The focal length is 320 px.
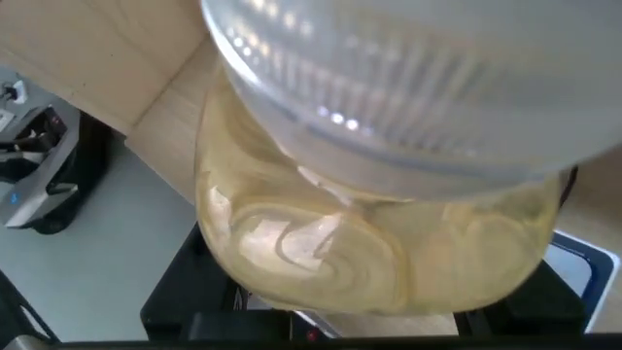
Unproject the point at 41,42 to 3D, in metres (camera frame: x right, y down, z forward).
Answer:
(-0.381, -0.186, 0.445)

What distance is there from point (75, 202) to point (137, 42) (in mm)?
1325

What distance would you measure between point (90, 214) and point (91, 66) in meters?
1.285

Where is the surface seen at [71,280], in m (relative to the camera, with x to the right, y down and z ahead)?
(-1.051, 0.475, 1.381)

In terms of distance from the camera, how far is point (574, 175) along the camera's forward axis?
0.343 metres

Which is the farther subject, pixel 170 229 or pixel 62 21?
pixel 170 229

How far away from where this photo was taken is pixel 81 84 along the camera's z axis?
50.7 cm

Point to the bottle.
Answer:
[369,233]

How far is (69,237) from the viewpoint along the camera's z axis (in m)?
1.490

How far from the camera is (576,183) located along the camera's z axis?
1.133 ft

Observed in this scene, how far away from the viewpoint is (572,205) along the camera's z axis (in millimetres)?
339

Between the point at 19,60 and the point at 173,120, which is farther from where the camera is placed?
the point at 173,120

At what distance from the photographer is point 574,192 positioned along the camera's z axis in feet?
1.123

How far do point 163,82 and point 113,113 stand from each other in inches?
4.22

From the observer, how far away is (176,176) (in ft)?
1.730

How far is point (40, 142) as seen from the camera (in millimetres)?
1408

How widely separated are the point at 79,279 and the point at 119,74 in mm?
1257

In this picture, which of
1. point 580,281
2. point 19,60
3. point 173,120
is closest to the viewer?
point 580,281
